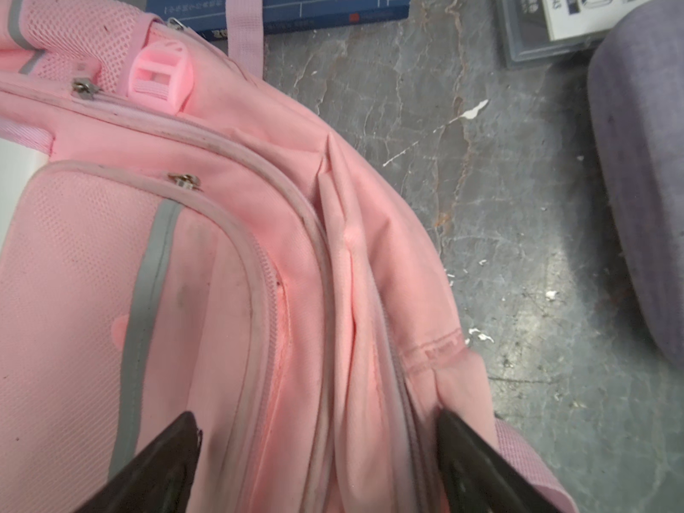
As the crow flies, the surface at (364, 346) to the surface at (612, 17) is 205 millimetres.
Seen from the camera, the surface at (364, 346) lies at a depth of 95 millimetres.
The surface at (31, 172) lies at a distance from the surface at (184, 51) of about 99 millimetres.
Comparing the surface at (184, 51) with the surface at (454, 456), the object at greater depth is the surface at (184, 51).
